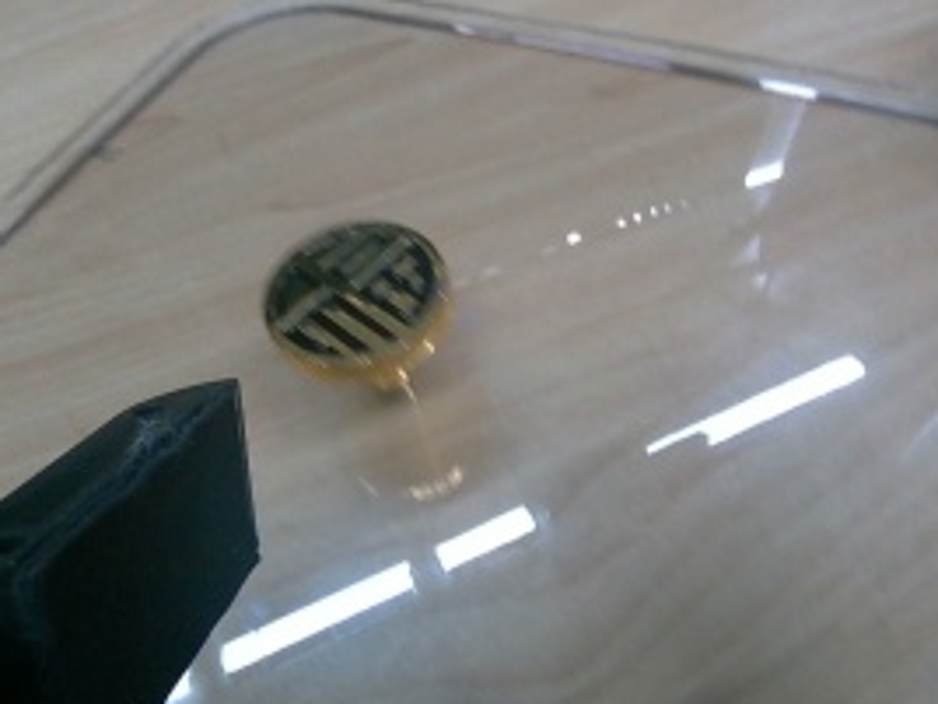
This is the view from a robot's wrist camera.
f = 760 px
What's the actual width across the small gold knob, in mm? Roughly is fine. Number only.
32
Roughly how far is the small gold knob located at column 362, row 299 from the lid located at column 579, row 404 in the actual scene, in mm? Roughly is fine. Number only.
50
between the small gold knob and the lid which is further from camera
lid
